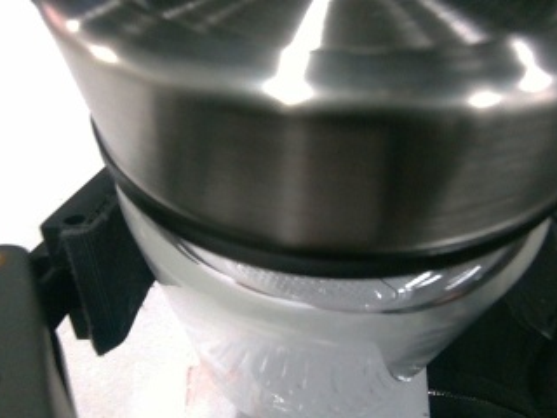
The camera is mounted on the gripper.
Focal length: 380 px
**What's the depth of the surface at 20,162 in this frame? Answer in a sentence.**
The surface at 20,162 lies at roughly 23.9 cm from the camera.

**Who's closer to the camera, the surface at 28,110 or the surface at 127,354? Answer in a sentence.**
Of the surface at 28,110 and the surface at 127,354, the shallower in depth is the surface at 127,354.

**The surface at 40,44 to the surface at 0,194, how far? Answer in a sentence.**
As the crow flies, the surface at 40,44 to the surface at 0,194 is 16.4 cm.

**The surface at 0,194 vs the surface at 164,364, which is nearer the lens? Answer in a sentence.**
Measured from the camera, the closer of the surface at 0,194 and the surface at 164,364 is the surface at 164,364.

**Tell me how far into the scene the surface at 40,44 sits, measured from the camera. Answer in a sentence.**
The surface at 40,44 has a depth from the camera of 31.9 cm.

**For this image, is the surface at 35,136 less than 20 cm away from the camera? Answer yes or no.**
no

